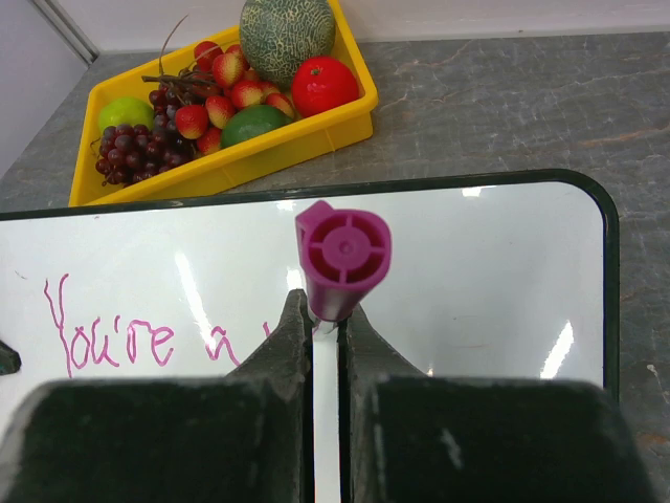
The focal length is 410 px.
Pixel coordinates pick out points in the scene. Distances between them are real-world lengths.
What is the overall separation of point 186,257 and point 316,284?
0.188 meters

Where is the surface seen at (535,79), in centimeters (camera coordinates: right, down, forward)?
(22.8, -19.4, 45.6)

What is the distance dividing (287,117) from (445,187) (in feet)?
1.065

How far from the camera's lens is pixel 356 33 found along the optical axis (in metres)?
0.580

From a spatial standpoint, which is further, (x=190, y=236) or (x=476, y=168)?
(x=476, y=168)

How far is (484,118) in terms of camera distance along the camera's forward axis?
1.471ft

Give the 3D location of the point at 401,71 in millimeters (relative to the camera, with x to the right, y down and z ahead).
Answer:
(87, -230, 520)

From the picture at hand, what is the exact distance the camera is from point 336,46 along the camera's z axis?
0.517m

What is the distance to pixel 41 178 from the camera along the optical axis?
62.6 centimetres

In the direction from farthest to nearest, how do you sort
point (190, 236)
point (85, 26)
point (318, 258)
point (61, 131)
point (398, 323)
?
1. point (85, 26)
2. point (61, 131)
3. point (190, 236)
4. point (398, 323)
5. point (318, 258)

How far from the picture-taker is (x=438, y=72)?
0.503m

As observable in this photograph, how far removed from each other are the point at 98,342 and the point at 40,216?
0.091 m

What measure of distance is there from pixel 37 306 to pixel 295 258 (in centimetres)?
19.2

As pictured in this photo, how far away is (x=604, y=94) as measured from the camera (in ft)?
1.381

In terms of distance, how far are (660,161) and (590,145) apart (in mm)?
58

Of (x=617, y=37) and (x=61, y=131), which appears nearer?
(x=617, y=37)

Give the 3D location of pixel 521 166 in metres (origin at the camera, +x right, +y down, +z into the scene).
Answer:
(0.188, -0.086, 0.406)

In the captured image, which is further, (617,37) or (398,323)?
(617,37)

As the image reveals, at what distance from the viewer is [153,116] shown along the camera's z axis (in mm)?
554

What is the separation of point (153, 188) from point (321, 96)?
211mm

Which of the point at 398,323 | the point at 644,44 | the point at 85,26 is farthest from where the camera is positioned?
the point at 85,26

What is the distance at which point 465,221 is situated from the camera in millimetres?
185

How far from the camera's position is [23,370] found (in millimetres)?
281
